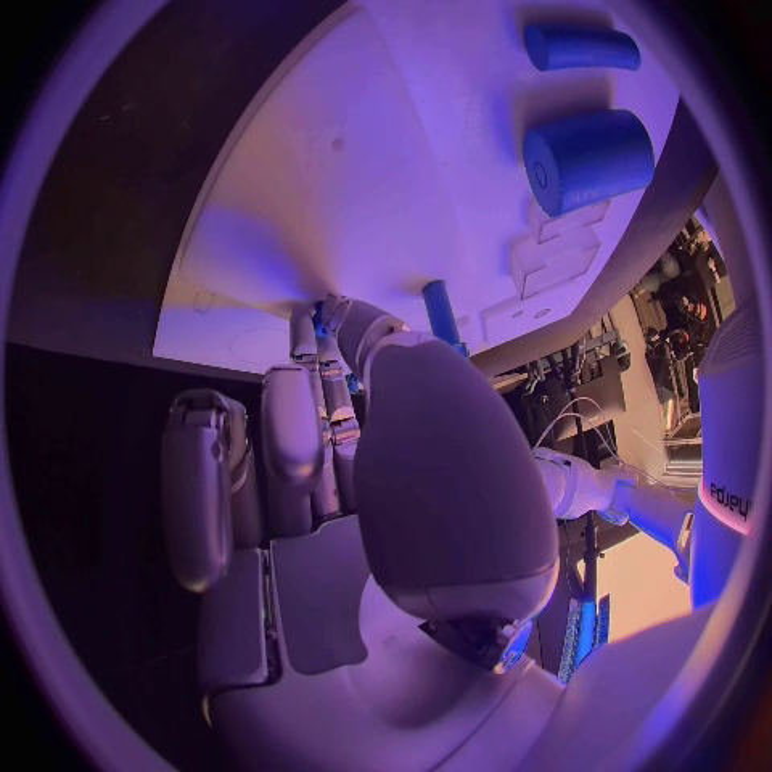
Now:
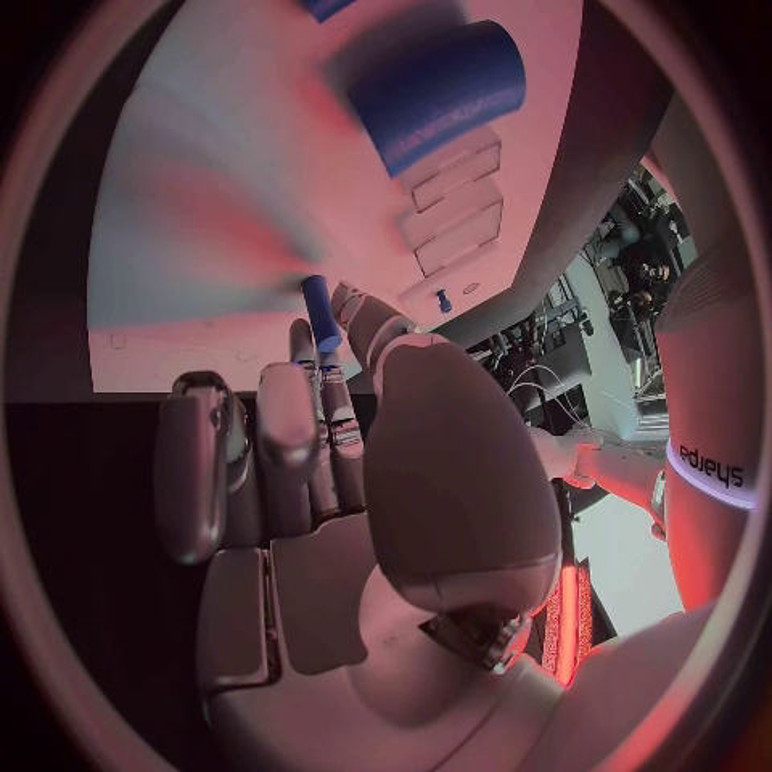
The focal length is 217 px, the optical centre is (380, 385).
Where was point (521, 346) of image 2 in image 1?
[563, 373]
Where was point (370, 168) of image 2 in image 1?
[513, 196]
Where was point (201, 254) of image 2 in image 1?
[341, 229]
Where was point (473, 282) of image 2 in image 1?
[546, 308]
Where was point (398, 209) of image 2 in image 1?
[516, 236]
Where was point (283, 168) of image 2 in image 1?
[453, 171]
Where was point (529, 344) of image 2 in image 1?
[571, 373]
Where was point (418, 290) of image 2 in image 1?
[503, 309]
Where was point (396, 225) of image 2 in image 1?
[510, 249]
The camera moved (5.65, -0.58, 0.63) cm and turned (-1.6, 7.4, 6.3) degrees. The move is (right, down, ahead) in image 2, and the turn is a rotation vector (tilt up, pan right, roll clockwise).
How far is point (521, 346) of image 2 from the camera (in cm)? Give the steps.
Match in image 1: (563, 373)
Lens distortion: too large to triangulate
Estimated depth: about 77.8 cm
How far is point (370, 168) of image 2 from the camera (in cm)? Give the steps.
Match in image 1: (513, 196)
Lens distortion: too large to triangulate
Estimated depth: about 8.8 cm
